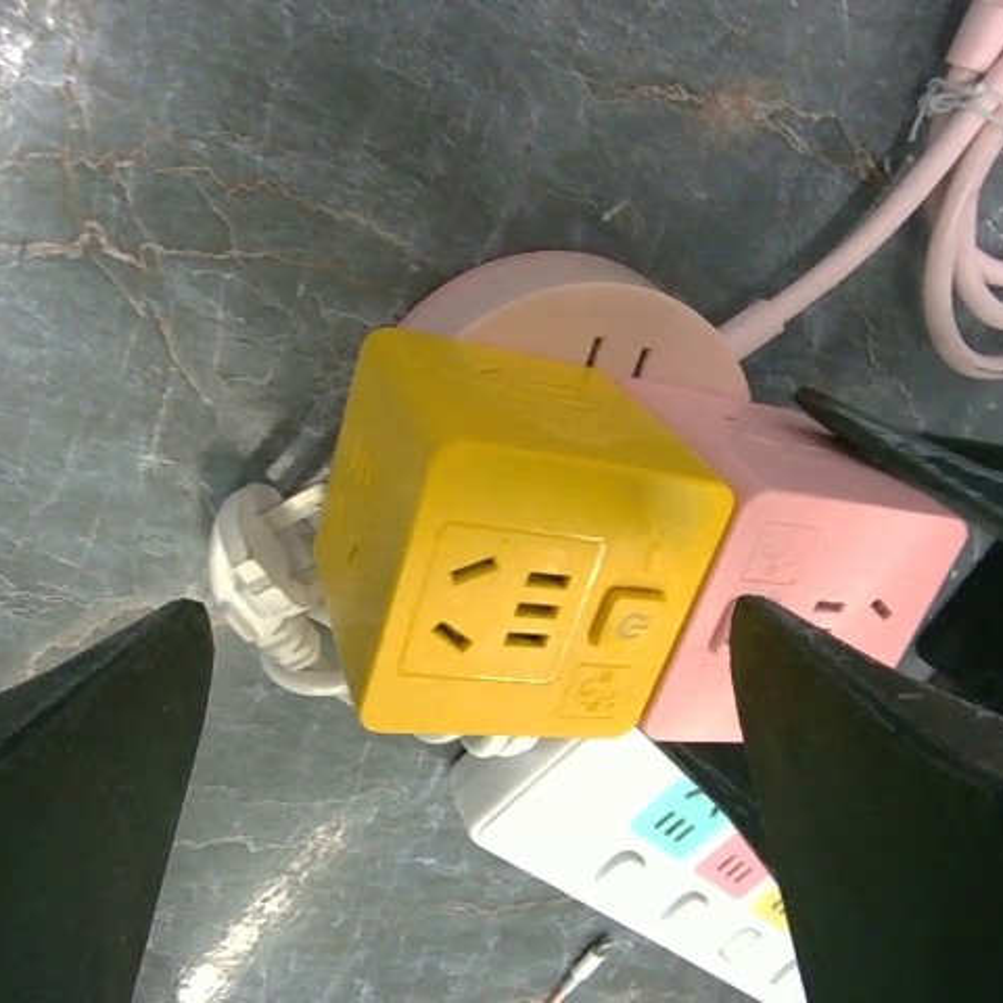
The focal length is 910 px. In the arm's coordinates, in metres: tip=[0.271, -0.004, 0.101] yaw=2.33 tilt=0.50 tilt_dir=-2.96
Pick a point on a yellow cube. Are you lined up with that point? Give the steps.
Yellow cube: at (521, 527)
Going straight down, the gripper lands at: (457, 601)
Gap right in the image ≈ 0.011 m
Gap up in the image ≈ 0.013 m
Image right, in the arm's axes = (cos(yaw), sin(yaw)) = (cos(2.33), sin(2.33)) = (-0.688, 0.725)
Image up, in the arm's axes = (-sin(yaw), cos(yaw)) = (-0.725, -0.688)
Move = gap right * image right + gap up * image up = 0.011 * (-0.688, 0.725) + 0.013 * (-0.725, -0.688) = (-0.017, -0.001) m
Goal = tip + move = (0.271, -0.004) + (-0.017, -0.001) = (0.254, -0.005) m
Distance to move = sqrt((-0.017)^2 + (-0.001)^2) = 0.017 m
Lined up (within 0.02 m)? 0.017 < 0.02, so yes
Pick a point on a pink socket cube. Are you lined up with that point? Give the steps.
Pink socket cube: at (843, 544)
Going straight down, the gripper lands at: (457, 601)
Gap right in the image ≈ 0.077 m
Gap up in the image ≈ -0.002 m
Image right, in the arm's axes = (cos(yaw), sin(yaw)) = (cos(2.33), sin(2.33)) = (-0.688, 0.725)
Image up, in the arm's axes = (-sin(yaw), cos(yaw)) = (-0.725, -0.688)
Move = gap right * image right + gap up * image up = 0.077 * (-0.688, 0.725) + (-0.002) * (-0.725, -0.688) = (-0.052, 0.057) m
Goal = tip + move = (0.271, -0.004) + (-0.052, 0.057) = (0.219, 0.053) m
Distance to move = sqrt((-0.052)^2 + 0.057^2) = 0.077 m
Lined up (within 0.02 m)? 0.077 >= 0.02, so no
